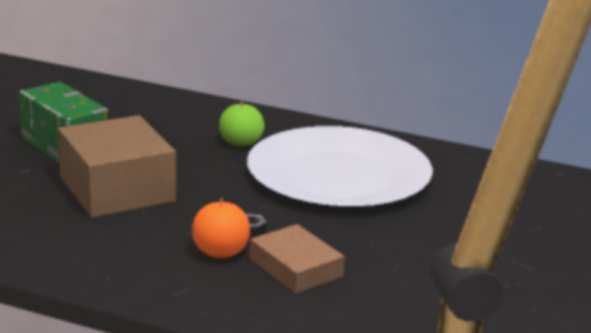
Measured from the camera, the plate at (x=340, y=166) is 164 cm away.
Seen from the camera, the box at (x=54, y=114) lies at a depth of 158 cm.
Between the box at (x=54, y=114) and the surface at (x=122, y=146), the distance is 15 cm.
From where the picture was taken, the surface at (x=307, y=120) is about 180 cm away.
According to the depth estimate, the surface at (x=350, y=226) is 148 cm from the camera.
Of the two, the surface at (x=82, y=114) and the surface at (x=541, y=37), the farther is the surface at (x=82, y=114).
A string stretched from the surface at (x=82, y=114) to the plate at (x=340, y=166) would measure 38 cm.
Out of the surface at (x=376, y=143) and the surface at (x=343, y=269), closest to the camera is the surface at (x=343, y=269).
